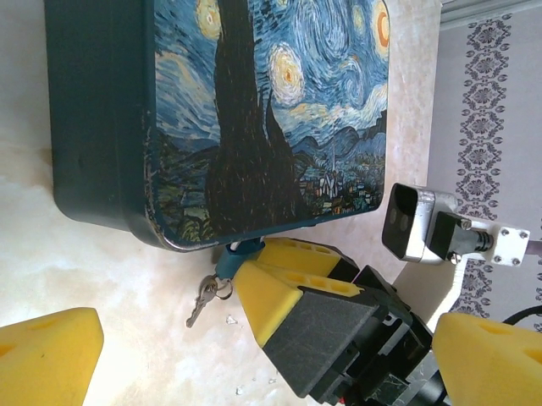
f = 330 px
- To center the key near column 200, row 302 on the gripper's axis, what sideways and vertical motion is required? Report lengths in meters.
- 0.04 m left; 0.07 m down
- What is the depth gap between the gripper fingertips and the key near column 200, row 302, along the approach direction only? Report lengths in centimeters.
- approx. 8 cm
